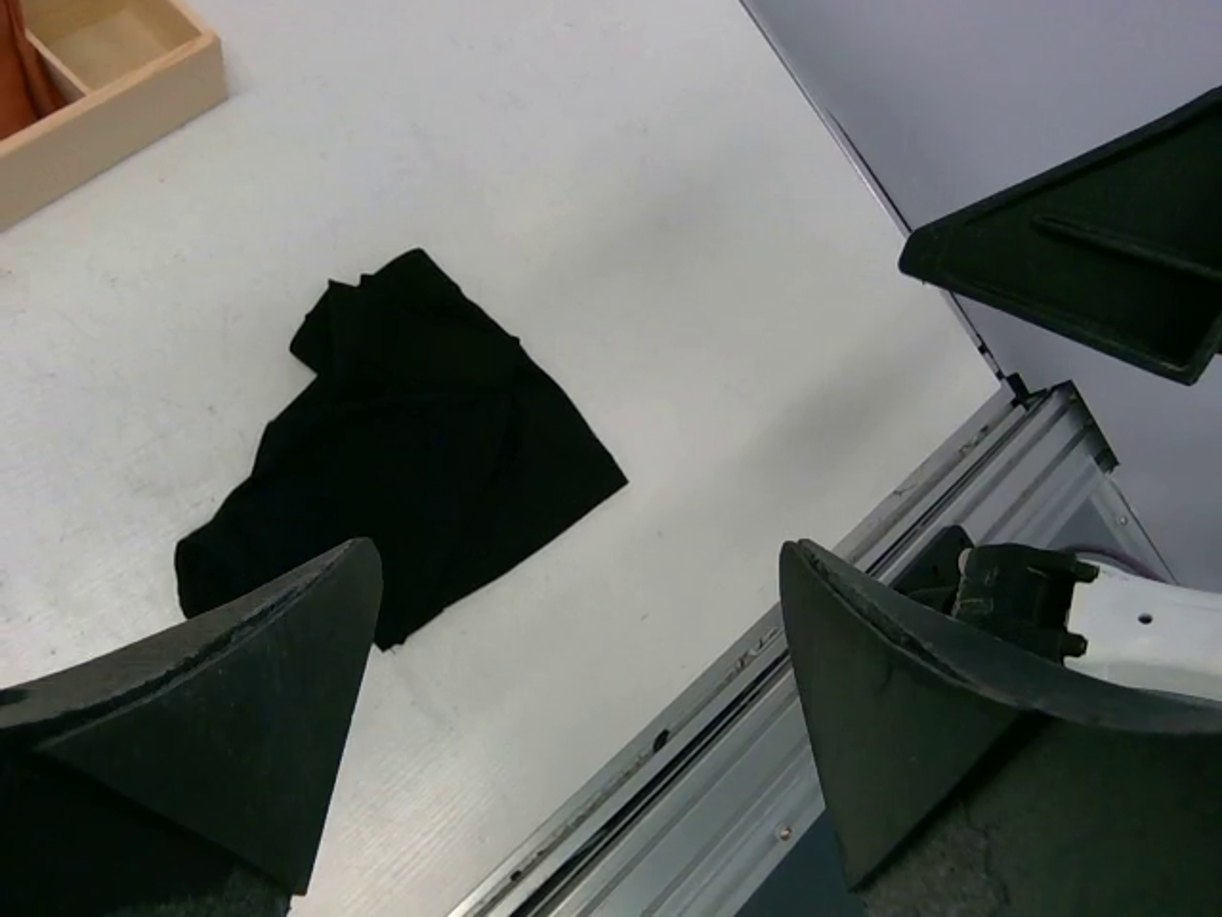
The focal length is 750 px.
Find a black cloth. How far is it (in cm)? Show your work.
Location: (430, 444)
Edge pixels: (184, 609), (522, 349)
Size in the image = √((522 − 184)² + (609 − 349)²) = 426 px
Real size ≈ 25.1 cm
Depth = focal length × real size / size in the image = 750 × 25.1 / 426 = 44.2 cm
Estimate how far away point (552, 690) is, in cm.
47.1
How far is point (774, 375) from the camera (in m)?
0.592
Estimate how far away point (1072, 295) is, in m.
0.192
